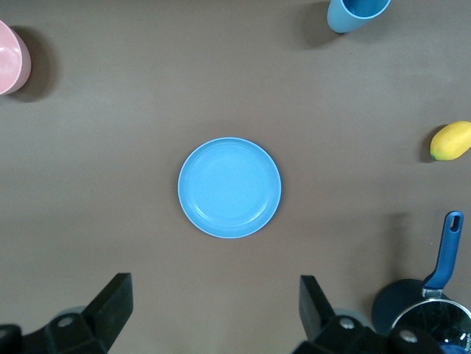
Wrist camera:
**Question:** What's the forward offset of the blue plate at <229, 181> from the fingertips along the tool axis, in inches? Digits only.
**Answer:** 15.7

